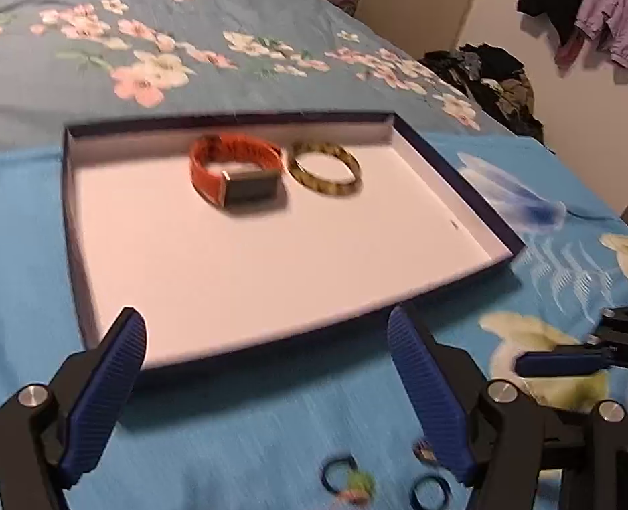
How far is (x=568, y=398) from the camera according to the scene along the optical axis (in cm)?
23.6

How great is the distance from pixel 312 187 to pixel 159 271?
0.136 meters

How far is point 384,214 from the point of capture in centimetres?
31.4

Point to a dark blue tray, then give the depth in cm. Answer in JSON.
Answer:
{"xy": [454, 180], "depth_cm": 34.0}

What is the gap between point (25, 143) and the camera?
0.342 m

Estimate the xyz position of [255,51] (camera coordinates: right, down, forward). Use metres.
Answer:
(-0.113, -0.412, 0.758)

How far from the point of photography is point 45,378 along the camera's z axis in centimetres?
15.5

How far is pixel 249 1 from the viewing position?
1013 millimetres

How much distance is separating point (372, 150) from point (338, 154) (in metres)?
0.048

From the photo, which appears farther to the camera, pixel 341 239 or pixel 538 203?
pixel 538 203

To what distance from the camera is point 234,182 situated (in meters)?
0.255

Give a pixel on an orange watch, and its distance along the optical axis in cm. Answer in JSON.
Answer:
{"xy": [240, 176], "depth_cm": 25.5}

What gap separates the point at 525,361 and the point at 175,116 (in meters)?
0.281

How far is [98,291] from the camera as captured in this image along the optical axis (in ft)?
0.645

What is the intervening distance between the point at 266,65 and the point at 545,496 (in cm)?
71.8

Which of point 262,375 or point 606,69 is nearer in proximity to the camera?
point 262,375

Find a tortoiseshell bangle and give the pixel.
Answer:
[325, 167]

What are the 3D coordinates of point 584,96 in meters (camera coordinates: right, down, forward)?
(1.137, -0.596, 1.333)

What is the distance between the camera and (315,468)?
17.1 centimetres
